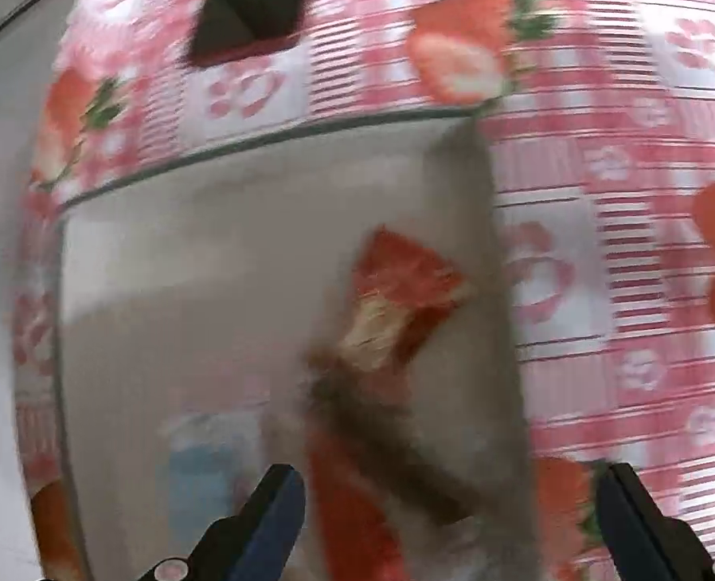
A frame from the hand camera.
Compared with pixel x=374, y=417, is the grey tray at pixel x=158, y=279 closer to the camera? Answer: No
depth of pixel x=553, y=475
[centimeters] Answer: 18.1 centimeters
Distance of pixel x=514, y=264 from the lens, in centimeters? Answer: 20.1 centimeters
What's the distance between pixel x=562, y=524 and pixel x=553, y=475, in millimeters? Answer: 23 millimeters
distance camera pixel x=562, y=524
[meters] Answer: 0.176 meters
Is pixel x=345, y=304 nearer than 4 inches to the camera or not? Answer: No
